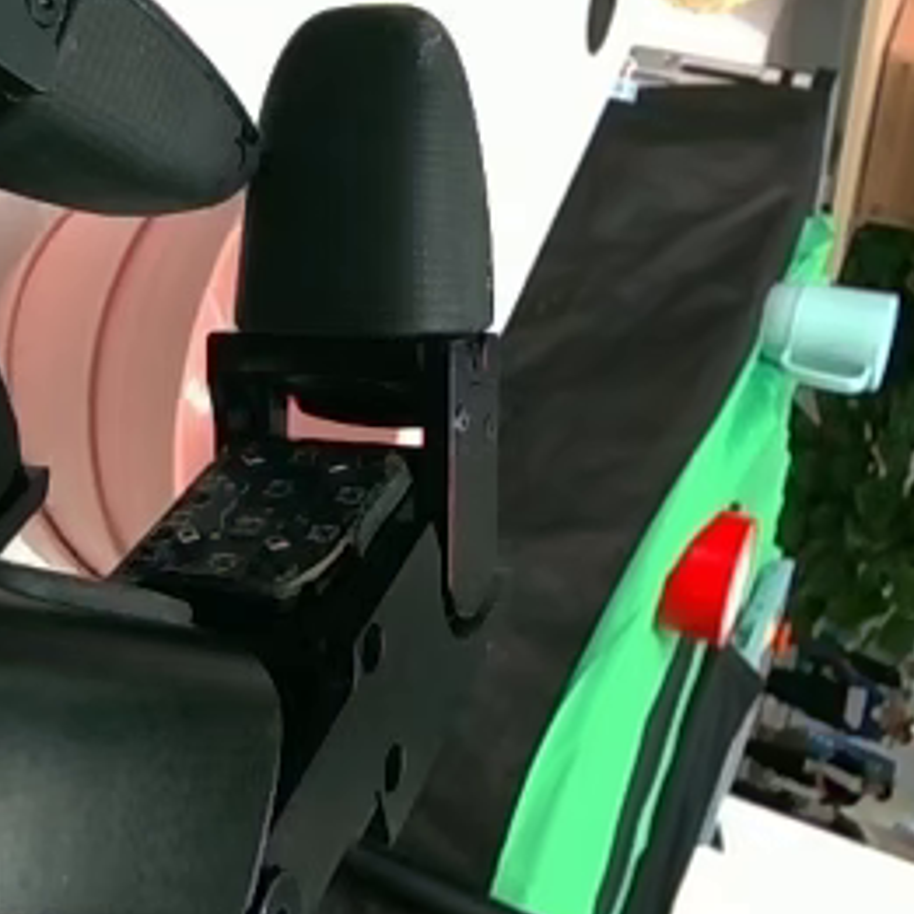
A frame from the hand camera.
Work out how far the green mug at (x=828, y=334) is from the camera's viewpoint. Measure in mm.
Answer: I'd say 1066 millimetres.
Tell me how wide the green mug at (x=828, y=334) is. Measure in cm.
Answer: Probably around 9.5 centimetres.
